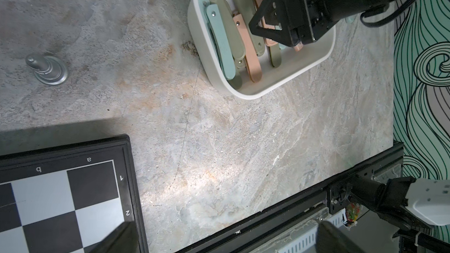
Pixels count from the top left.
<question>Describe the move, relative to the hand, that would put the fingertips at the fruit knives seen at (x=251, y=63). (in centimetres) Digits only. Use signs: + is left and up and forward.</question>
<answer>(-4.4, 3.8, 24.2)</answer>
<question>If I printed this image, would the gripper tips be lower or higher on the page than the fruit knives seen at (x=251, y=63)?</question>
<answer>lower</answer>
